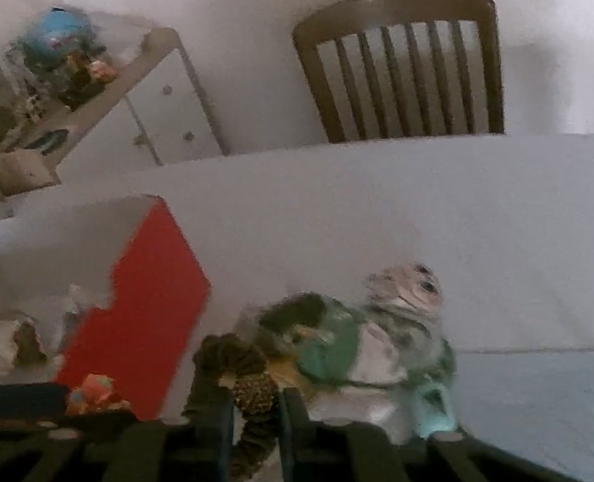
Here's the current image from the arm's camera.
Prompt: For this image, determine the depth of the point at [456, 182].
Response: Maybe 492 mm.

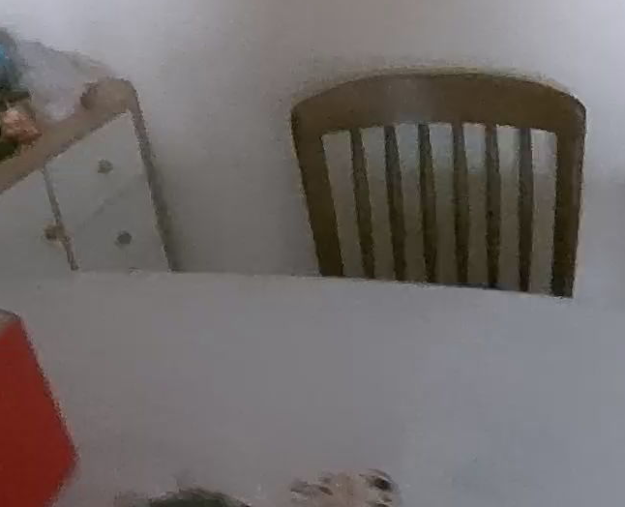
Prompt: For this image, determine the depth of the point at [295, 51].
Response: Maybe 1181 mm.

